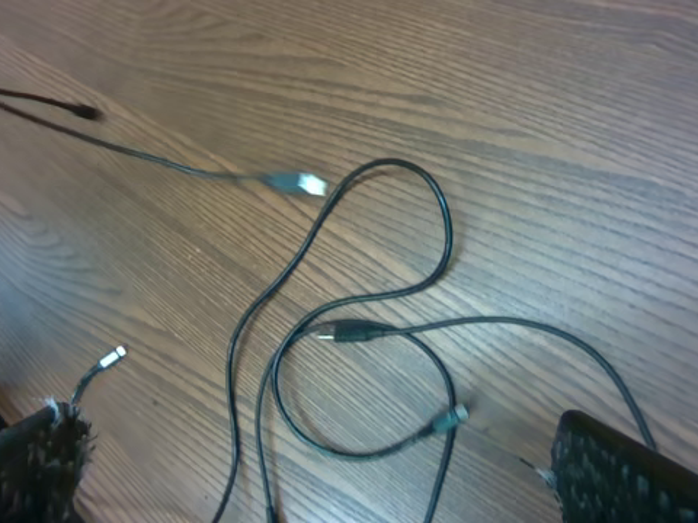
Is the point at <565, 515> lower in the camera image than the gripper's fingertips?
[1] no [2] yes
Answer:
2
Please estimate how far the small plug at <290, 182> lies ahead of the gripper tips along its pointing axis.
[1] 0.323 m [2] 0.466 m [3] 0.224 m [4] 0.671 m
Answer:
1
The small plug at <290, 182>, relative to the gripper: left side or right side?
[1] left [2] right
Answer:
1
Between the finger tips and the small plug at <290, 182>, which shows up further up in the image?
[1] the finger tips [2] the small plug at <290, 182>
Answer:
2
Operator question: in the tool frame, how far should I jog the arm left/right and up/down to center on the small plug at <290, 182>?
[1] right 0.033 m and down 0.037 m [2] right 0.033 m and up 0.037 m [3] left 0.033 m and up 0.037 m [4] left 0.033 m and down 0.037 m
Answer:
4
